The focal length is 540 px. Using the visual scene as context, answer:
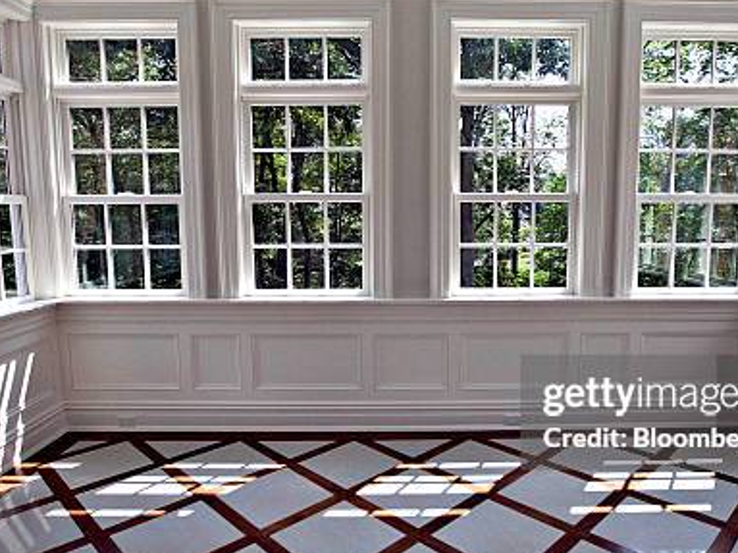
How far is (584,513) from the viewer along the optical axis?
2.47m

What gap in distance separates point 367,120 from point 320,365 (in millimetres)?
1609

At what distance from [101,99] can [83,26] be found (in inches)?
18.0

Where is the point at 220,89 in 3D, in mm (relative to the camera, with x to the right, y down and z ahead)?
(-908, -1166, 3490)

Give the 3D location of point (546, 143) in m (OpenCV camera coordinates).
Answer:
(1.18, -0.88, 3.50)

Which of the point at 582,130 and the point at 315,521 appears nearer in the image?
the point at 315,521

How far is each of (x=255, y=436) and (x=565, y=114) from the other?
2.90 m

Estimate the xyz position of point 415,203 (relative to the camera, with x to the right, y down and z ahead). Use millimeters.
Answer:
(312, -473, 3492)

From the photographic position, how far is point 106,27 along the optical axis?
142 inches

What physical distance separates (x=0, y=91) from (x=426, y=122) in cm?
253

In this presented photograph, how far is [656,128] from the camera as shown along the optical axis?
11.3ft

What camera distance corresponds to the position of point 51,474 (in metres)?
3.13

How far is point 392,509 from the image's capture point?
259cm

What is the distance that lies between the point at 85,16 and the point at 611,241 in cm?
359

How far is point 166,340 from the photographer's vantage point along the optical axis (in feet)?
12.0

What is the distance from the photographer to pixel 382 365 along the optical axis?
3580 millimetres

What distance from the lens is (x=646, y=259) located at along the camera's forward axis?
11.6ft

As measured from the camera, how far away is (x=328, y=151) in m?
3.56

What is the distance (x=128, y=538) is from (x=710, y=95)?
412cm

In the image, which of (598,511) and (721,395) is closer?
(598,511)

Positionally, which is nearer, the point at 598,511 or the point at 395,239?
the point at 598,511
